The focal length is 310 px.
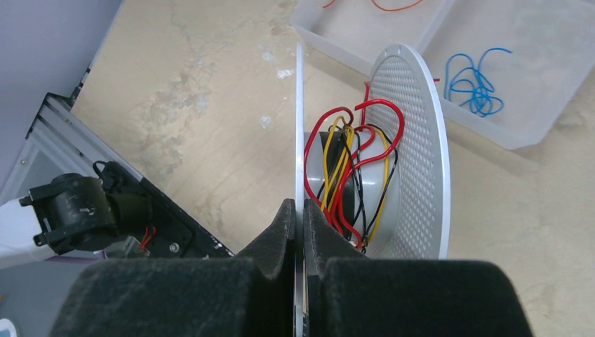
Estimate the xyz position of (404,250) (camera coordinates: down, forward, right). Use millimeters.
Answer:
(41, 163, 54)

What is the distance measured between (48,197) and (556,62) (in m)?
0.571

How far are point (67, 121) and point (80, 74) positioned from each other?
9.8 cm

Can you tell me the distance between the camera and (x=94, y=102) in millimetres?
519

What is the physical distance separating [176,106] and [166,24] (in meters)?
0.135

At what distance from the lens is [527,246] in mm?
324

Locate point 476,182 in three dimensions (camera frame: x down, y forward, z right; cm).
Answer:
(1.0, 34.1, 19.5)

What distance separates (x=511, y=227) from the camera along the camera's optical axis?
33.0 centimetres

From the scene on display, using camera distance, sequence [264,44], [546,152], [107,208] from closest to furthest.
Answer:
[546,152] → [107,208] → [264,44]

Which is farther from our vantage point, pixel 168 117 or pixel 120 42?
pixel 120 42

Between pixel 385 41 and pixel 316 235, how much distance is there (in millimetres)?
345

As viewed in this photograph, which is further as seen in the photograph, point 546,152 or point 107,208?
point 107,208

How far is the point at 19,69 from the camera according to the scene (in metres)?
0.490

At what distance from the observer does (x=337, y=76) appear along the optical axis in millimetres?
392

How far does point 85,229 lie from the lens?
33.7 cm

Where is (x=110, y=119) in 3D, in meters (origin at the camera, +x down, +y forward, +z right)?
(-0.091, 0.506, -0.323)

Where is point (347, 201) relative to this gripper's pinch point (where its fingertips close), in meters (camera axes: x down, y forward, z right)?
(0.001, 0.030, 0.028)

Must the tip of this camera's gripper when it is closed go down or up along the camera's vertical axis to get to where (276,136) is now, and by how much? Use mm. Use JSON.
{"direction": "up", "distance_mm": 65}

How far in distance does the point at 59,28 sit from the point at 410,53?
0.596 meters

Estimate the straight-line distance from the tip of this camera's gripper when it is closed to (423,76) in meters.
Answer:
0.088

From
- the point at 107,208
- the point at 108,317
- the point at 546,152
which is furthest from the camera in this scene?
the point at 107,208

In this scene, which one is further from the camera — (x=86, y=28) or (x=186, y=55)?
(x=86, y=28)

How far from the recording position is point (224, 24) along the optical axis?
17.52 inches

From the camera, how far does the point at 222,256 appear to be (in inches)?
17.03

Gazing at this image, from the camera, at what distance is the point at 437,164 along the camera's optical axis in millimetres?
137

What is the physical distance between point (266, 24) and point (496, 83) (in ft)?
0.986

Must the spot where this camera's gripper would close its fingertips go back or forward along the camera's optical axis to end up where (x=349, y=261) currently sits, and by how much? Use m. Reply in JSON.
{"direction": "back", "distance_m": 0.115}
